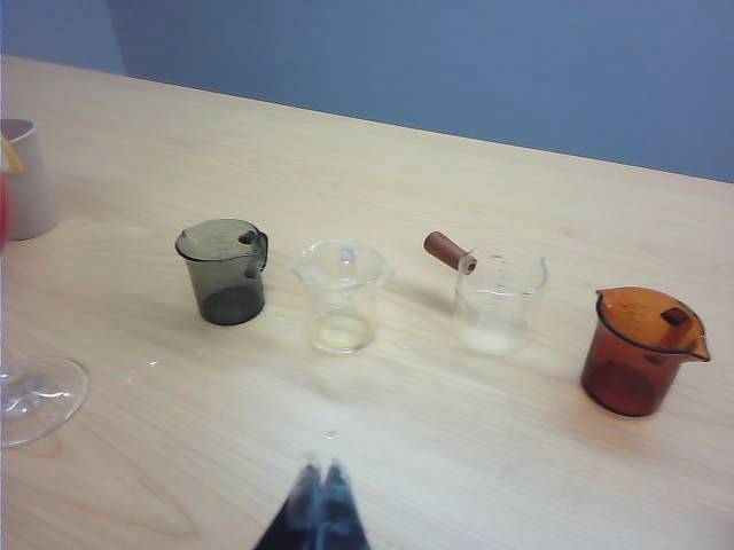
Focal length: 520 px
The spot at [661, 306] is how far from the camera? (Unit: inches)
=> Approx. 13.0 inches.
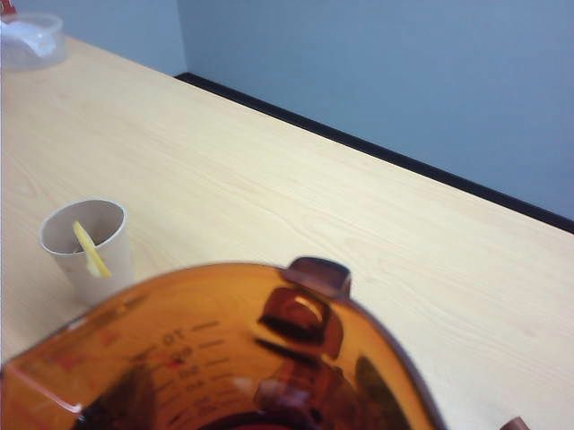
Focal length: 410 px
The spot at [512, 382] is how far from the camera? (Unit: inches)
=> Approx. 14.9 inches.
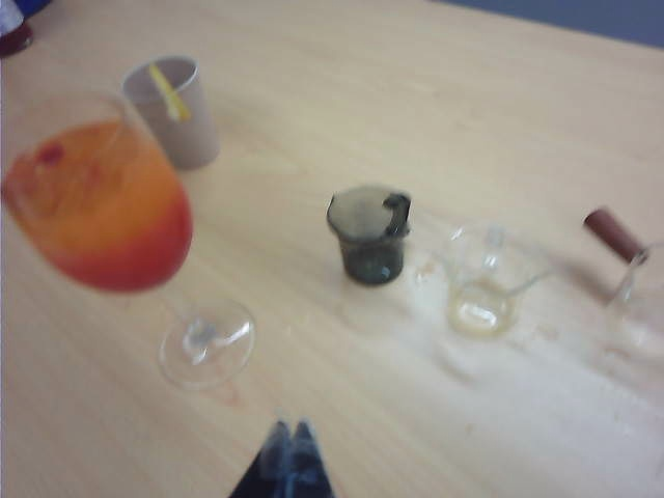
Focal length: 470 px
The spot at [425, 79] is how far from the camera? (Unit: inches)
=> Approx. 21.8 inches.
